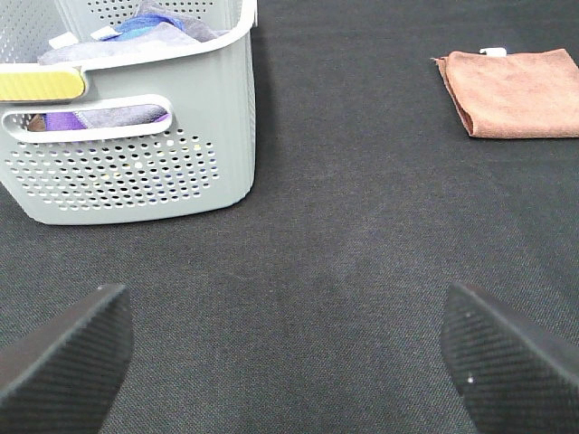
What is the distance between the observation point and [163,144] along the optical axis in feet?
1.149

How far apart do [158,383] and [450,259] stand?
0.263 m

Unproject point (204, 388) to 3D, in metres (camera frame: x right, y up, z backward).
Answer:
(-0.062, -0.142, -0.334)

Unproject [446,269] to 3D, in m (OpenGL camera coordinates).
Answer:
(0.139, -0.064, -0.392)

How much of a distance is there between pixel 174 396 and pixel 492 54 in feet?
1.787

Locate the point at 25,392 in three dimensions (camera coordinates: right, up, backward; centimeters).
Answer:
(-4.3, -3.2, -7.3)

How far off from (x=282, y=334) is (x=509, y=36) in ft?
1.722

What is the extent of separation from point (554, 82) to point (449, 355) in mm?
532

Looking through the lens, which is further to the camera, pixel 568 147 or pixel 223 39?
pixel 568 147

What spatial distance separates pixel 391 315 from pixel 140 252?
0.749 feet

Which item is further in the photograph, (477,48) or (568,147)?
(477,48)

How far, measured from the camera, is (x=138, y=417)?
32.2cm

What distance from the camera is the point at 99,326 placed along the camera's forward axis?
0.318 ft

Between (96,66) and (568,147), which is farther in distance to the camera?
(568,147)

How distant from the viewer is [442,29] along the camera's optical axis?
0.640 metres

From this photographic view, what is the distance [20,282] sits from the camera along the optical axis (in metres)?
0.393

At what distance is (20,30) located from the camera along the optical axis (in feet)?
1.529

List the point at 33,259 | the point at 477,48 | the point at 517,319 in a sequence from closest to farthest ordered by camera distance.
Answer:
the point at 517,319 < the point at 33,259 < the point at 477,48

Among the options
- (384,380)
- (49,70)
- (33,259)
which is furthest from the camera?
(33,259)

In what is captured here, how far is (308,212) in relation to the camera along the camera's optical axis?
43.3cm

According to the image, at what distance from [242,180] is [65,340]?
0.336 meters

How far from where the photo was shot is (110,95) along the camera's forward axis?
0.307 metres

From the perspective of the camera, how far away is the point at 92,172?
366 millimetres
